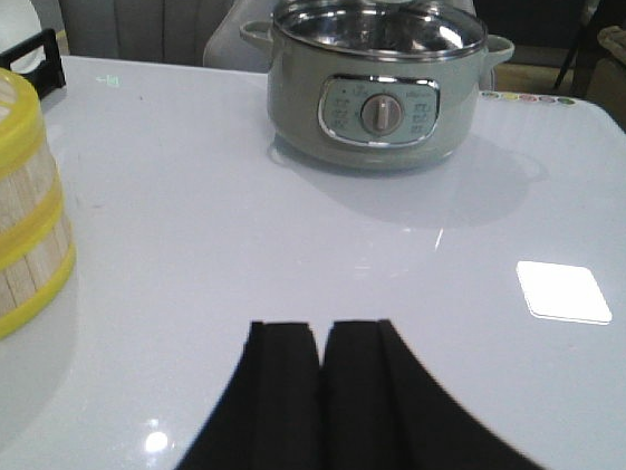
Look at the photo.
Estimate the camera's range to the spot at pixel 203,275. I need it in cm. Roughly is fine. 46
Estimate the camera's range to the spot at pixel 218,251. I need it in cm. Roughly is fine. 49
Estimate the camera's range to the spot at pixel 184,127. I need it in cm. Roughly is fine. 68
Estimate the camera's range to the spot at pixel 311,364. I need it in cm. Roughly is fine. 10
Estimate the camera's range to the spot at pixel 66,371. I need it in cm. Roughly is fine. 37
